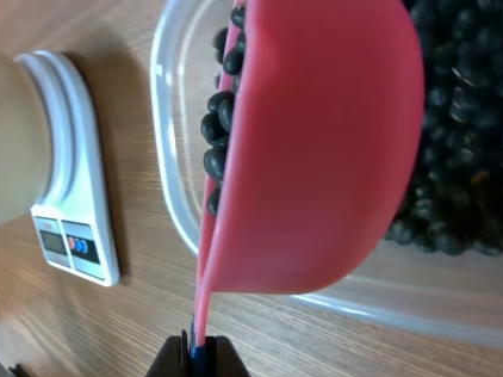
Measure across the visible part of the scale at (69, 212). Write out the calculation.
Actual span: about 21.4 cm
Opposite edges: (47, 52), (80, 276)
Span in pixels = sqrt((80 - 47)^2 + (276 - 52)^2) = 226 px
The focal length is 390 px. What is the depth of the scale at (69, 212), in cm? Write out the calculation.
Depth = focal length * actual span / span in pixels = 390 * 21.4 / 226 = 36.9 cm
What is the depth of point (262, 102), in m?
0.064
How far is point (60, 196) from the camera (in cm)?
35.6
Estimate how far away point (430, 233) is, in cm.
12.6
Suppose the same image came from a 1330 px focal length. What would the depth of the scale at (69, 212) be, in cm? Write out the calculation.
Depth = focal length * actual span / span in pixels = 1330 * 21.4 / 226 = 125.9 cm
